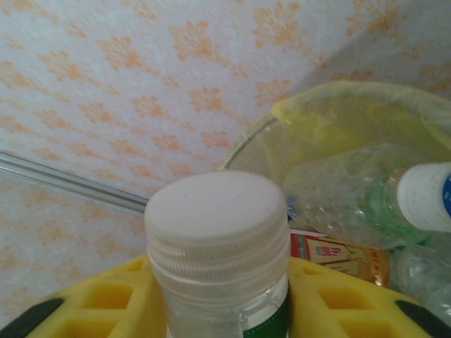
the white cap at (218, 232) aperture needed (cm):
3.7
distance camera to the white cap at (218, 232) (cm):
6.3
